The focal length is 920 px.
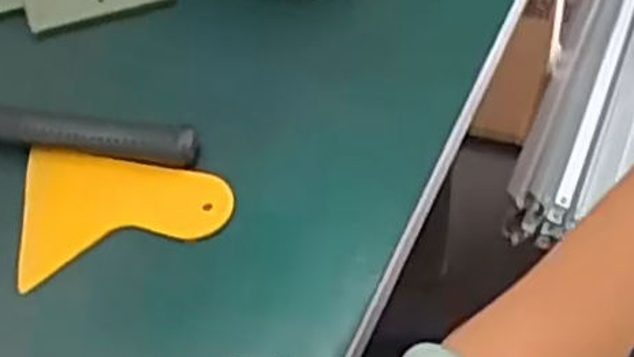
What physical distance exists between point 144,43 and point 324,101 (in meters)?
0.12

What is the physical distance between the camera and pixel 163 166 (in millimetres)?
457

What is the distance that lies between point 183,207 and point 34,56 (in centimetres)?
16.1

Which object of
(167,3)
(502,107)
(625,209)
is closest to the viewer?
(625,209)

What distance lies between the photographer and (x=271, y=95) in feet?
1.86

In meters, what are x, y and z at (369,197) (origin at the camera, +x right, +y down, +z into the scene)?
(0.035, 0.013, 0.611)

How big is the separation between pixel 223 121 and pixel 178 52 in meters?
0.05

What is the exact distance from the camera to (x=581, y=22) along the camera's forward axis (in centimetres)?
68.9

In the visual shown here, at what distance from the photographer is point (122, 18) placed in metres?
0.53

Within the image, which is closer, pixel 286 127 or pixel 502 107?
pixel 286 127

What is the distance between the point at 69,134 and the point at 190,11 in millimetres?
116

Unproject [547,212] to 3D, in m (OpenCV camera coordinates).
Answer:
(0.150, 0.022, 0.603)

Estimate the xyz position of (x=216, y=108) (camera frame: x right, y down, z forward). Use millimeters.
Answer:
(-62, -43, 566)

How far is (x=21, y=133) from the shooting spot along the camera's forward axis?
46.2 centimetres

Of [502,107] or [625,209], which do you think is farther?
[502,107]

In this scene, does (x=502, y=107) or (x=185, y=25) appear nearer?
(x=185, y=25)

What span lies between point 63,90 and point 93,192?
0.12 metres

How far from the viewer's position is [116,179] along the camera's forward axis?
456mm

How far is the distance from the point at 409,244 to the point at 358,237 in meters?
0.20

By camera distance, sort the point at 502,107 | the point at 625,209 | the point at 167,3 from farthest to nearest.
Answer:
the point at 502,107 → the point at 167,3 → the point at 625,209

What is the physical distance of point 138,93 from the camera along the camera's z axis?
0.55m

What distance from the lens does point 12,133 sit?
1.520ft

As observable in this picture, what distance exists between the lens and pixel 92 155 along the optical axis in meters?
0.47
